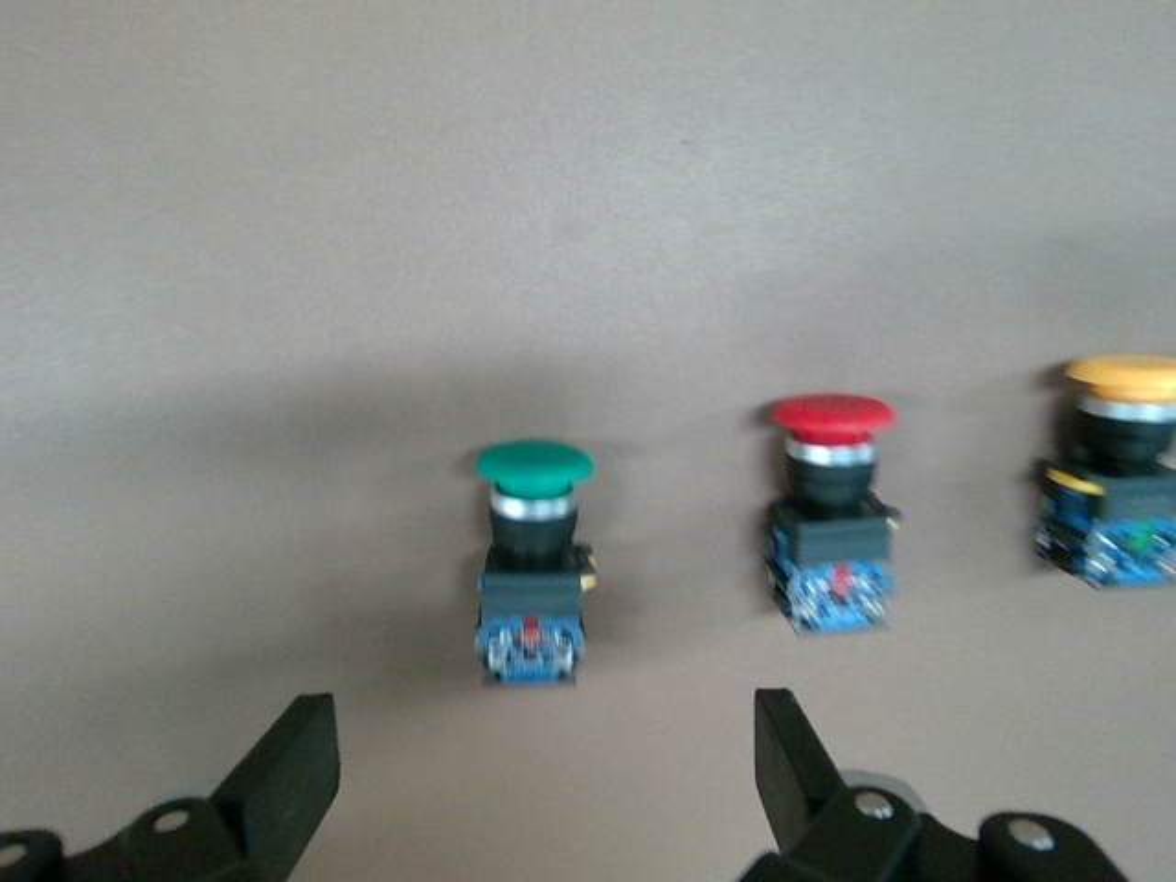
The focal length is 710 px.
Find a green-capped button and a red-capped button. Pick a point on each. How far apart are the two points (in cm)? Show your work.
Green-capped button: pixel (528, 469), depth ≈ 21.9 cm
Red-capped button: pixel (831, 421), depth ≈ 21.9 cm
Difference in the image plane ≈ 9.4 cm
Depth difference = 21.9 - 21.9 = 0.0 cm
Total distance = √(difference in the image plane² + depth difference²) = √(9.4² + 0.0²) = 9.4 cm
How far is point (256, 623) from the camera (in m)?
0.250
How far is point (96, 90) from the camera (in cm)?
21.3
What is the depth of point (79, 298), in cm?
22.5
